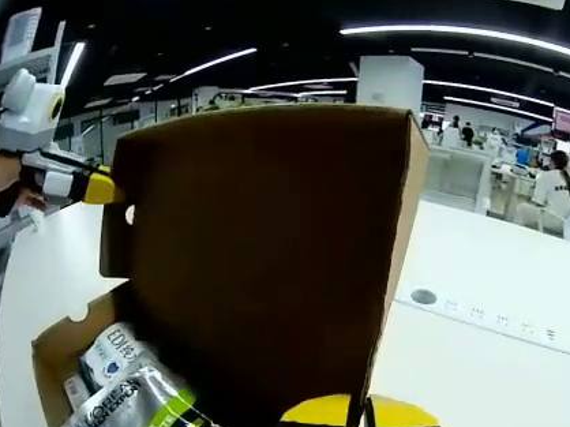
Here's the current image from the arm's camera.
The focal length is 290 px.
### How far away from the viewer does the spot at pixel (507,341) sit? Use centimeters. Return JSON.
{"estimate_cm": 26.1}

### Please verify whether the lens is less than 100 cm from the spot at pixel (497,255). Return JSON.
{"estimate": true}

### the depth at the spot at pixel (567,89)? Use centimeters. Return JSON.
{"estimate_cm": 321.8}

### The spot at pixel (244,92) closer than 1000 cm to the lens? Return JSON.
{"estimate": true}

### At what distance from the camera does the spot at pixel (357,300) appear? Use centimeters. Return JSON.
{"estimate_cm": 13.2}

### depth from camera for the spot at pixel (274,351)
Use centimeters. Return JSON.
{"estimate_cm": 15.6}

### the depth at the spot at pixel (499,148)? Use centimeters. Return JSON.
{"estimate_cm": 438.4}

